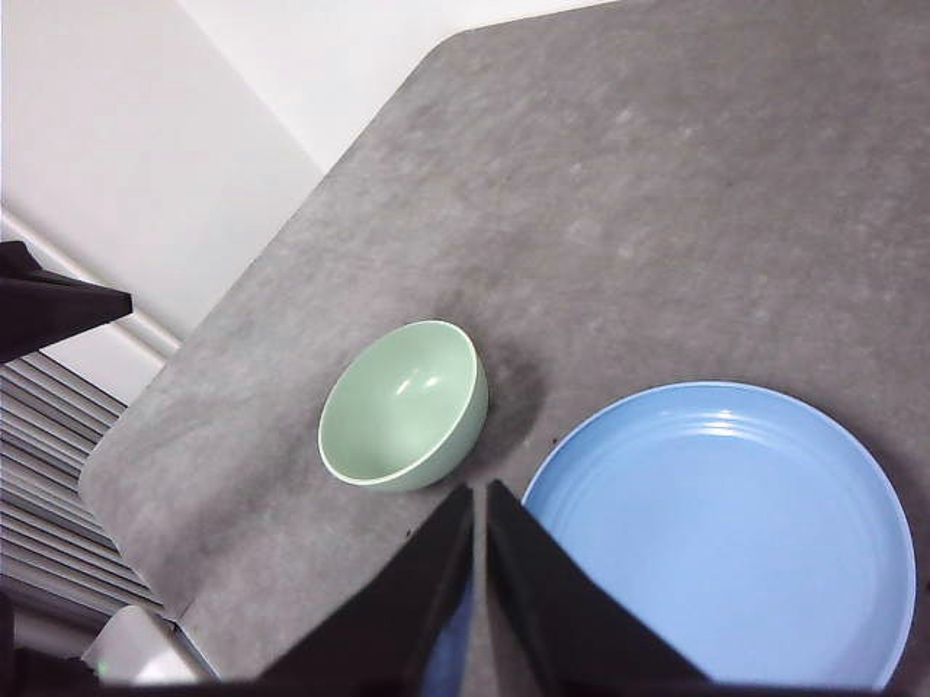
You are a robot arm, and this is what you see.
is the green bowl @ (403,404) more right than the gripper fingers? No.
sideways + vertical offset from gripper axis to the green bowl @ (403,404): Left by 6.1 cm, then down by 16.7 cm.
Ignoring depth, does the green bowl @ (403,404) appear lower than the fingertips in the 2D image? No.
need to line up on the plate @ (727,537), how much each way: Right by 13.1 cm, then down by 14.7 cm.
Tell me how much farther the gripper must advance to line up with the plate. ~18.1 cm.
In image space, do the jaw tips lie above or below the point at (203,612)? Above.
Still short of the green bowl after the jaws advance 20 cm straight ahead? Yes.
